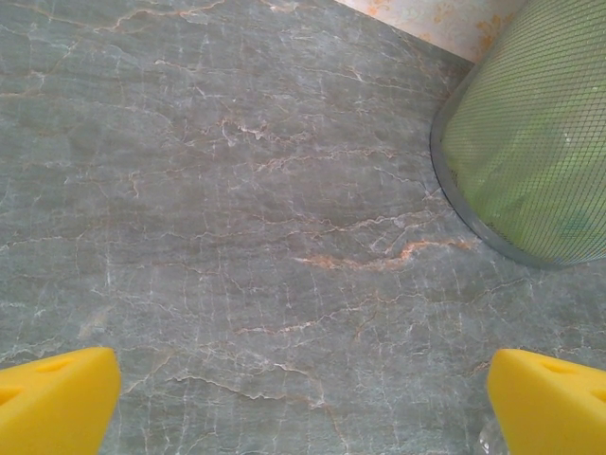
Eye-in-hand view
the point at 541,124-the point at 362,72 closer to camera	the point at 541,124
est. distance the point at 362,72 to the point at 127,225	0.28 m
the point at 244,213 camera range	0.29 m
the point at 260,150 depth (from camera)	0.32 m
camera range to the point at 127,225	0.26 m
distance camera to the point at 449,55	0.44 m
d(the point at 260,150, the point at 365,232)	0.11 m
